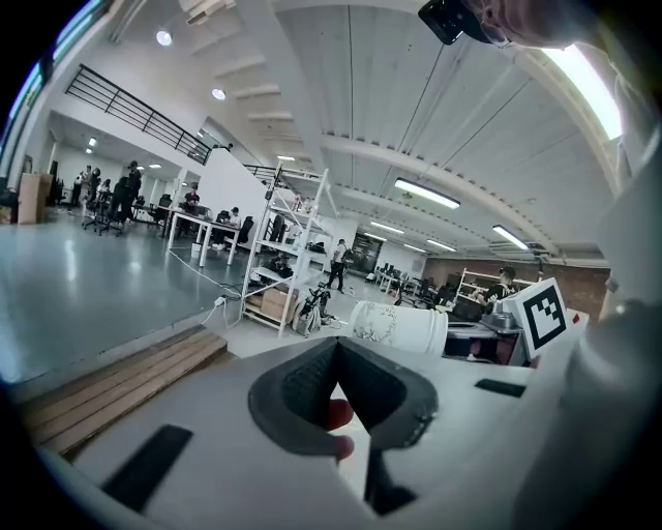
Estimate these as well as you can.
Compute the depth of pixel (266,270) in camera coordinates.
6.2 feet

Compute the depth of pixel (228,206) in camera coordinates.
14.8 feet

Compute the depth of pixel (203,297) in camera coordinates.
4.5 feet

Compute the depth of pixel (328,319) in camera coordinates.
8.3 feet

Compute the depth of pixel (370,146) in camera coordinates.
6.7 feet

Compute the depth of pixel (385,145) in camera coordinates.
6.6 feet

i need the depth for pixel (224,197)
14.7 feet

